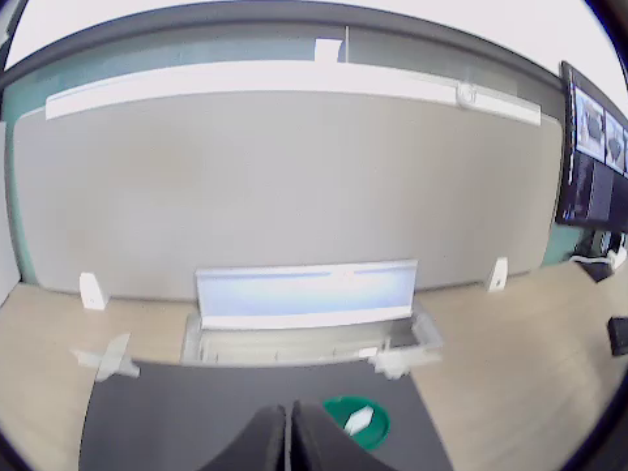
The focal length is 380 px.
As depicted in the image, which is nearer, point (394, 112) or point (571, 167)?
point (394, 112)

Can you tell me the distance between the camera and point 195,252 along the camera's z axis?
0.476 metres

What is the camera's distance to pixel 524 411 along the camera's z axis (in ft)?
0.980

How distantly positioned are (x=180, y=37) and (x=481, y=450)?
62.5 centimetres

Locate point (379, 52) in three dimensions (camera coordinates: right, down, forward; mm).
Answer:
(88, -238, 424)

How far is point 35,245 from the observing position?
1.393 feet

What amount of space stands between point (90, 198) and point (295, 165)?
0.941ft

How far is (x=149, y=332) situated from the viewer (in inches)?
17.80

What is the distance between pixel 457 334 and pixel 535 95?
43.3 centimetres

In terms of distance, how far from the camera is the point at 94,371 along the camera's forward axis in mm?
350

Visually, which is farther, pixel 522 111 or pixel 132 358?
pixel 522 111

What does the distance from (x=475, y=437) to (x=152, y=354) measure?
41.4cm

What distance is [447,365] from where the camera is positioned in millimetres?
414

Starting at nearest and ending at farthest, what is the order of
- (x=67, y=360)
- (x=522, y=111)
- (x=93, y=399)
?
(x=93, y=399) → (x=67, y=360) → (x=522, y=111)

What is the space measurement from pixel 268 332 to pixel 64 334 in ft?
1.078

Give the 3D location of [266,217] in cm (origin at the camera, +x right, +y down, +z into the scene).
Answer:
(-5.9, -2.3, 47.0)

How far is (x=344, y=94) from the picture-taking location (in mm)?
416

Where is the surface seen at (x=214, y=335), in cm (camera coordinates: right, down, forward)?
(-13.7, 14.2, 48.5)

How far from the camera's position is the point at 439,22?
38.9 centimetres

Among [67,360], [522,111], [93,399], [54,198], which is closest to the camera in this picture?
[93,399]

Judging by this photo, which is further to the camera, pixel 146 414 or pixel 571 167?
pixel 571 167

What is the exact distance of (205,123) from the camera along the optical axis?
405 mm

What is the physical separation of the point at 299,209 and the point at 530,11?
574mm
